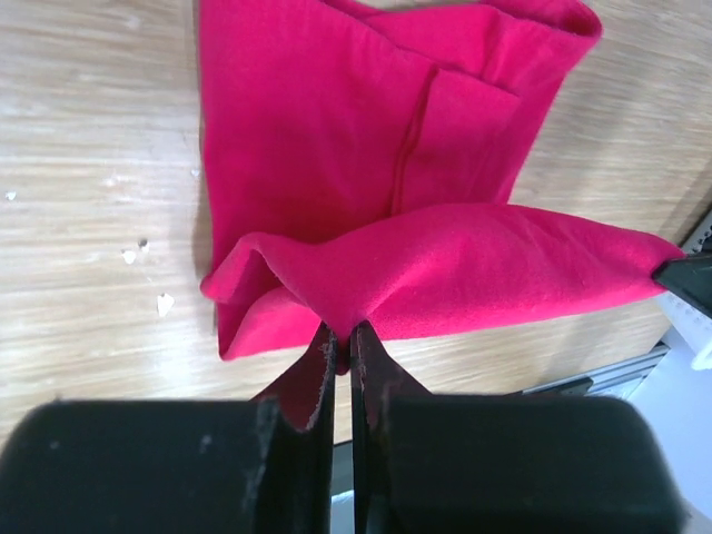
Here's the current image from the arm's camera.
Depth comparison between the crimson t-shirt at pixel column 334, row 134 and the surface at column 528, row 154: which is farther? the surface at column 528, row 154
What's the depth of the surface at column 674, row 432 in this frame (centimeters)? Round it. ~78 centimeters
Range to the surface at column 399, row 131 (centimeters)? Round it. ~26 centimeters
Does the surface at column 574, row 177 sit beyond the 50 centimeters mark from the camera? no
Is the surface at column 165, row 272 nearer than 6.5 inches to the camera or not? no
